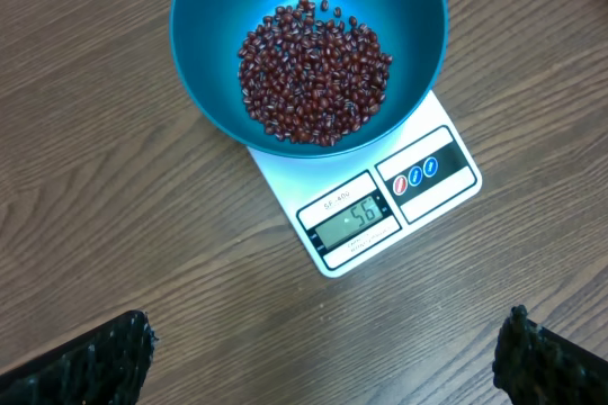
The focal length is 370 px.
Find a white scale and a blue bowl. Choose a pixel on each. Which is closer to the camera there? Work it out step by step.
White scale: pixel (363, 196), depth ≈ 29.1 cm
Blue bowl: pixel (212, 24), depth ≈ 25.0 cm
Compare the depths: 25.0 < 29.1
Answer: blue bowl
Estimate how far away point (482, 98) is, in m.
0.32
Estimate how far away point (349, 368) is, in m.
0.30
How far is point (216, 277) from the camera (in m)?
0.31
